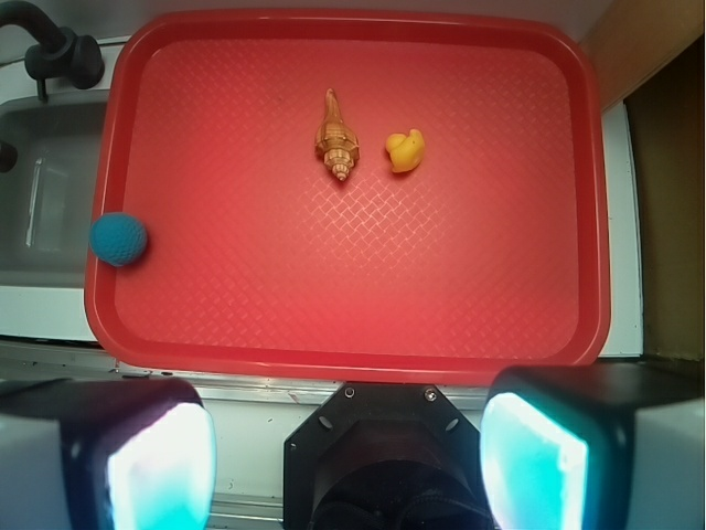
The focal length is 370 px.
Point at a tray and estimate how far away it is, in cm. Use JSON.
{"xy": [354, 331], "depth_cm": 30.9}
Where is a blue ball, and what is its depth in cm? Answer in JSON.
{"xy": [119, 237], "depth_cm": 29.4}
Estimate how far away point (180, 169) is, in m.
0.321
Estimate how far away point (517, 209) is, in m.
0.318
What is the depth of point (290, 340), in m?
0.309
